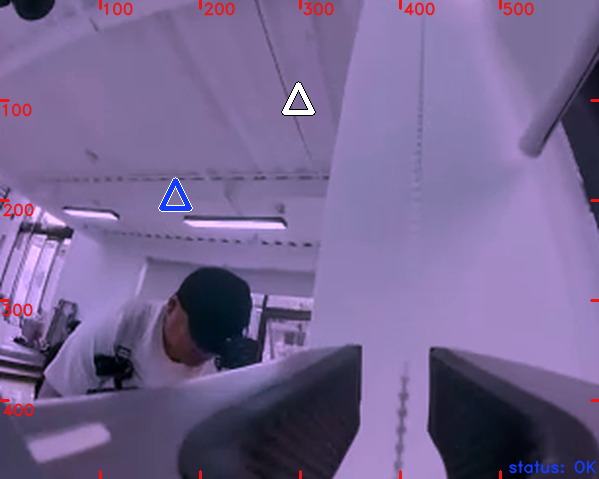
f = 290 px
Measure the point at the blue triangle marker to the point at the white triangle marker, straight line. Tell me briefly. ~7.9ft
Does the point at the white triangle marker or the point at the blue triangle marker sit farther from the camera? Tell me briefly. The point at the blue triangle marker, by depth.
